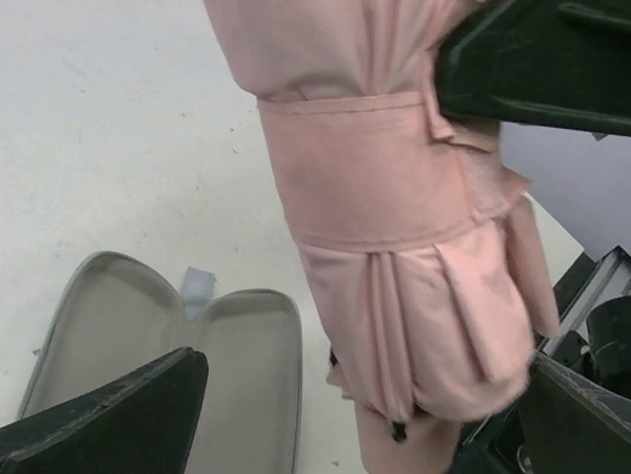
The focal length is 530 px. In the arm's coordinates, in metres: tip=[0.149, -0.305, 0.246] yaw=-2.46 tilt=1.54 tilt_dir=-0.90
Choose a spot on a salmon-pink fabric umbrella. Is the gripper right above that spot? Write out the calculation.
Salmon-pink fabric umbrella: pixel (410, 215)
Going straight down, the gripper lands at: (356, 358)
Gap right in the picture ≈ -0.015 m, ignoring height (the point only appears right of the landing spot because of the viewpoint)
Gap up in the picture ≈ -0.002 m
Picture right, in the arm's axes = (cos(yaw), sin(yaw)) = (cos(-2.46), sin(-2.46)) = (-0.777, -0.630)
Picture up, in the arm's axes = (-sin(yaw), cos(yaw)) = (0.630, -0.777)
Move = gap right × picture right + gap up × picture up = -0.015 × (-0.777, -0.630) + (-0.002) × (0.630, -0.777) = (0.010, 0.011) m
Goal = tip + move = (0.149, -0.305) + (0.010, 0.011) = (0.159, -0.294) m
Length of the move = √(0.010² + 0.011²) = 0.015 m
Lined up (within 0.02 m)? 0.015 < 0.02, so yes
